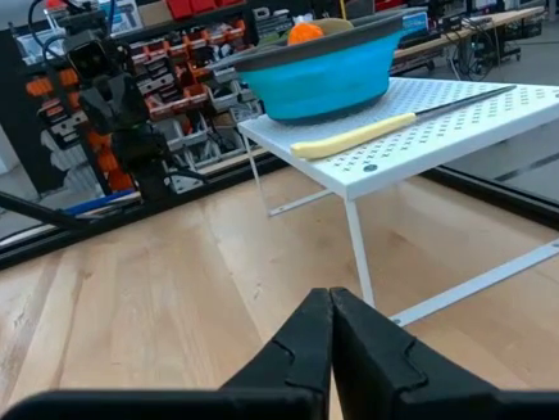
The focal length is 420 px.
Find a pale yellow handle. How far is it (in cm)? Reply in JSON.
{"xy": [308, 149], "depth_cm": 32.7}
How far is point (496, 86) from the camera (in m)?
0.394
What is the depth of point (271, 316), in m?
0.398
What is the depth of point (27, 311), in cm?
53.4
